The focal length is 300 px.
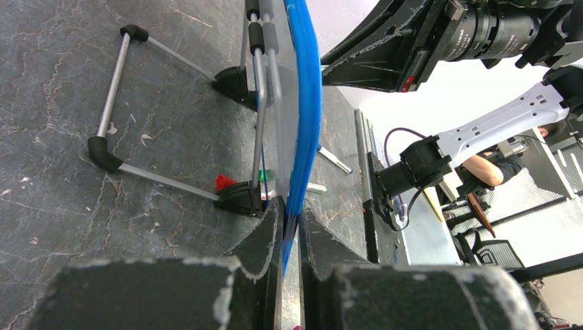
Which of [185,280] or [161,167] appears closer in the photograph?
[185,280]

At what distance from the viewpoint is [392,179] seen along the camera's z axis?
616 mm

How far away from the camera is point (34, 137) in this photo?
17.0 centimetres

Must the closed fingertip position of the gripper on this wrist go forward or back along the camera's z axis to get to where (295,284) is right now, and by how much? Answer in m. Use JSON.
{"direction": "back", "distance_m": 0.106}

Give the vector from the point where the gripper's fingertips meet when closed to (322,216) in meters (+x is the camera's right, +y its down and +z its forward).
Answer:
(0.036, 0.048, 0.242)

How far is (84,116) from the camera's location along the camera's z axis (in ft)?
0.654

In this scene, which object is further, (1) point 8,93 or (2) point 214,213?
(2) point 214,213

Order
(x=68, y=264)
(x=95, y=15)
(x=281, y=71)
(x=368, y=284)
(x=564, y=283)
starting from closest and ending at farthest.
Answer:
1. (x=368, y=284)
2. (x=281, y=71)
3. (x=68, y=264)
4. (x=95, y=15)
5. (x=564, y=283)

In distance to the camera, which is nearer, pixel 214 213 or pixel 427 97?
pixel 214 213

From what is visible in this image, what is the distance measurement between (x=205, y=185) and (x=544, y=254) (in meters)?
3.606

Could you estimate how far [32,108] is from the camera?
0.176 m

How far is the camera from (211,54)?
36.8 centimetres

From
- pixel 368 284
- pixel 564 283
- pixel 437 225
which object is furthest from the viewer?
pixel 564 283

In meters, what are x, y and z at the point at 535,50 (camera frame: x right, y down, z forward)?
(0.243, -0.118, 0.300)

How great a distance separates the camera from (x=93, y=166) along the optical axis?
0.620 ft

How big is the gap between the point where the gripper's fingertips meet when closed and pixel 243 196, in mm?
112

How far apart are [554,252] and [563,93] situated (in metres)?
3.165

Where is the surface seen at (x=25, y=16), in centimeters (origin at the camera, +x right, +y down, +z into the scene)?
(-18.4, -10.2, 20.1)

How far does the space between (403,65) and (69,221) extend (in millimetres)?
284

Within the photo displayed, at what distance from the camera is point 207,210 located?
0.808 feet

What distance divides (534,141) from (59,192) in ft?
4.242

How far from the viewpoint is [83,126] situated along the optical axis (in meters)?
0.196

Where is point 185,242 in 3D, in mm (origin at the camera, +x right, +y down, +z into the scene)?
(-80, 55, 215)

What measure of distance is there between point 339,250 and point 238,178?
8.89 inches

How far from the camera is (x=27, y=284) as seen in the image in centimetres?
13.9

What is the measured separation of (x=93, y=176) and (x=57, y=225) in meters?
0.038

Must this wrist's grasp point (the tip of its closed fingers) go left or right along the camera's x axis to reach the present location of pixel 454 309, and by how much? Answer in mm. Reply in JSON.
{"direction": "right", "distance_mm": 19}
